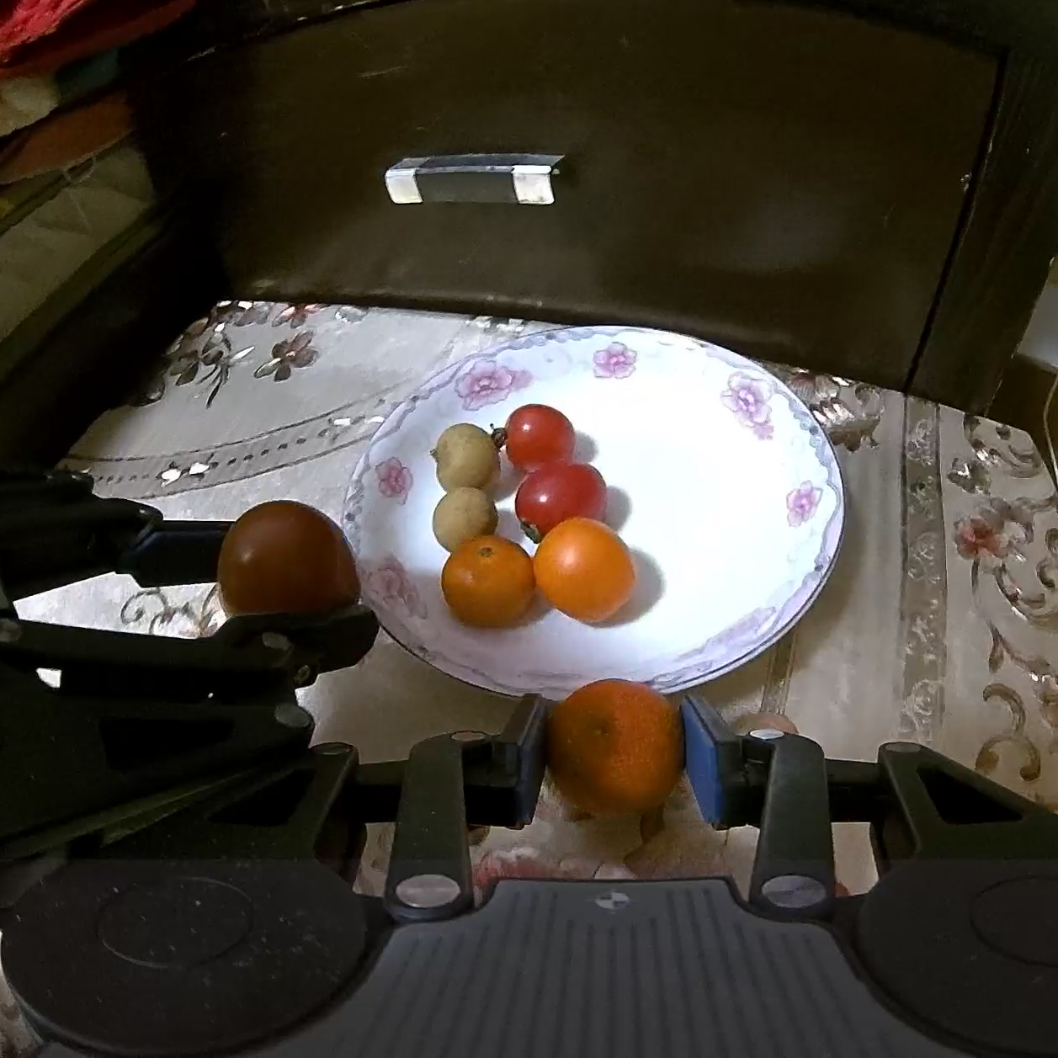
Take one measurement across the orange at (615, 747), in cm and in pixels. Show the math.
Actual size ≈ 2.9 cm
Opposite edges: (615, 679), (615, 814)
Size in the image = 814 - 679 = 135 px
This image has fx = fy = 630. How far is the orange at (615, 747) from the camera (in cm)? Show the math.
Depth = focal length · actual size / size in the image = 630 · 2.9 / 135 = 13.5 cm
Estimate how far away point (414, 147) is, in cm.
25.4
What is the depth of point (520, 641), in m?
0.21
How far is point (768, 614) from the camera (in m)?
0.19
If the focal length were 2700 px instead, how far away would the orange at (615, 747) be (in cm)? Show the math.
Depth = focal length · actual size / size in the image = 2700 · 2.9 / 135 = 58.0 cm
